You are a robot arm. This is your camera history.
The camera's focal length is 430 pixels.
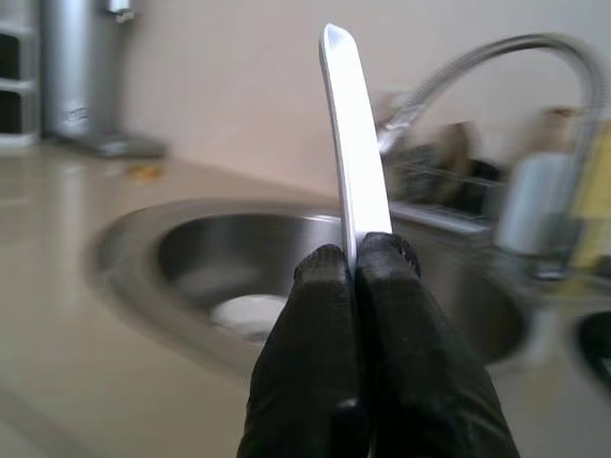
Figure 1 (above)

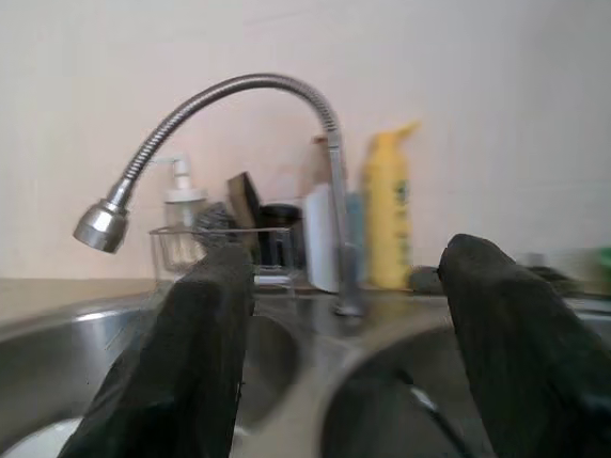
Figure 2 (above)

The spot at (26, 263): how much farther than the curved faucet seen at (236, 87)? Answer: 14.1 inches
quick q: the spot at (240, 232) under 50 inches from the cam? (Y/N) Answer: Y
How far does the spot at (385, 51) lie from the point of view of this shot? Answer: 20.7 inches
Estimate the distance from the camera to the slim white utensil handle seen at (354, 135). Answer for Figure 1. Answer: 4.4 inches
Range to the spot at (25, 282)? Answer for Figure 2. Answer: 29.8 inches
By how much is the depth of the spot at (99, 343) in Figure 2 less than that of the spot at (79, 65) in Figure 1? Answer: 10.6 inches
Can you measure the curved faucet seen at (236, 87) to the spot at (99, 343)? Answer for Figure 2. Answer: 14.0 inches
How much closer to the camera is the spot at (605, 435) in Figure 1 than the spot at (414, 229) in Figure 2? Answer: 12.6 inches
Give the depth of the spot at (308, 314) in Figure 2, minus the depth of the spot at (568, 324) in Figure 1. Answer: 4.5 inches
